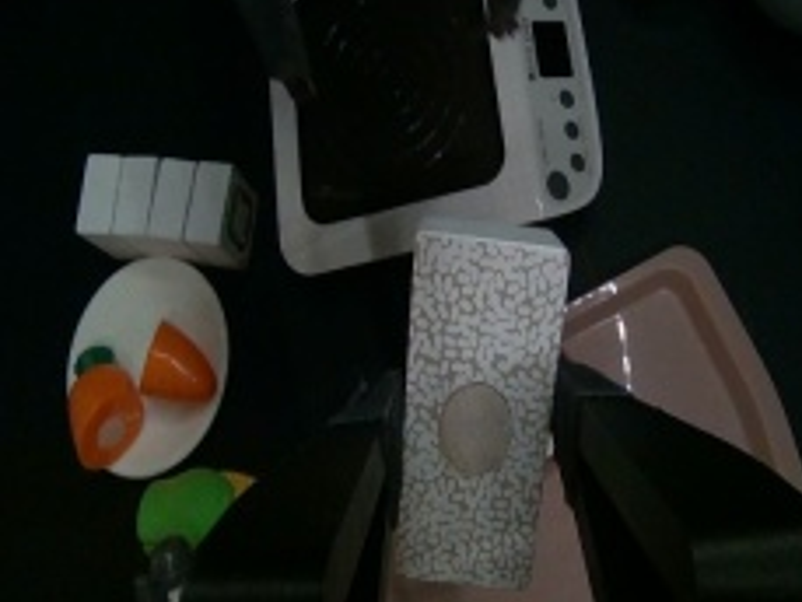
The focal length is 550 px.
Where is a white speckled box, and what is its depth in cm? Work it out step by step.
Position in the image: (488, 299)
Edges: (408, 398), (548, 408)
Span in the image = sqrt((548 - 408)^2 + (408 - 398)^2) = 140 px
Physical span ≈ 3.3 cm
Depth = focal length * physical span / span in the image = 550 * 3.3 / 140 = 13.0 cm
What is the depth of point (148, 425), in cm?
34.3
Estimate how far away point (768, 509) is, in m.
0.076
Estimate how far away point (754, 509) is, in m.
0.077
